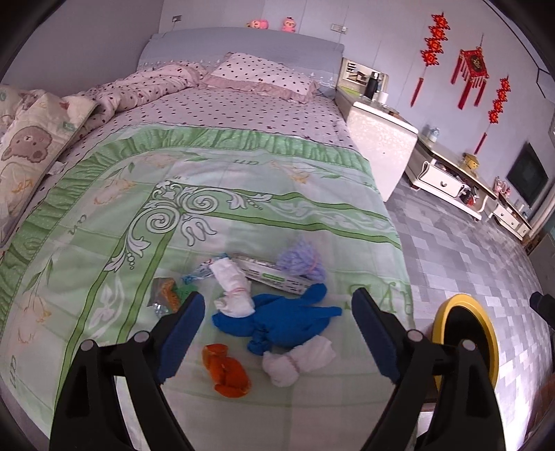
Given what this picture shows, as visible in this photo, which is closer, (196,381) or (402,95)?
(196,381)

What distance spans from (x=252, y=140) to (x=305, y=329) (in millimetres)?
581

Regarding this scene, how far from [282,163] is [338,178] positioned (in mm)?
156

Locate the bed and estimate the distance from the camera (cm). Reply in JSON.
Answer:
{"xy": [242, 194], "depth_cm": 44.2}

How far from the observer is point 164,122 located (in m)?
0.673

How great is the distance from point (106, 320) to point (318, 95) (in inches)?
75.73

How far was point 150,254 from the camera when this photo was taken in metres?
0.306

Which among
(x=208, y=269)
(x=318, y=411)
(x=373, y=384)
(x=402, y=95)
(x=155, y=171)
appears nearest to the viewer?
(x=318, y=411)

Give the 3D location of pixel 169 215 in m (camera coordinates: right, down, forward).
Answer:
(-0.206, -0.041, 0.370)

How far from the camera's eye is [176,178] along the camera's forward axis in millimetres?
446

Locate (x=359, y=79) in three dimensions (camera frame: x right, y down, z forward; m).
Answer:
(0.746, -1.424, 1.437)

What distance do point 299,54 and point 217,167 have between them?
64.14 inches

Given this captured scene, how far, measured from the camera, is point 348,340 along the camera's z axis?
0.855 ft

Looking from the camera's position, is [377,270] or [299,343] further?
[377,270]

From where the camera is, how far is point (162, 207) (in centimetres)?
38.1

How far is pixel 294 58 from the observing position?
1323mm

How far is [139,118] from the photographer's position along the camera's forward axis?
2.253 ft

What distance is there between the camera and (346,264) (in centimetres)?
35.1

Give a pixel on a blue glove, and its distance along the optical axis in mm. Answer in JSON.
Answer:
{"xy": [277, 320], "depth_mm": 245}
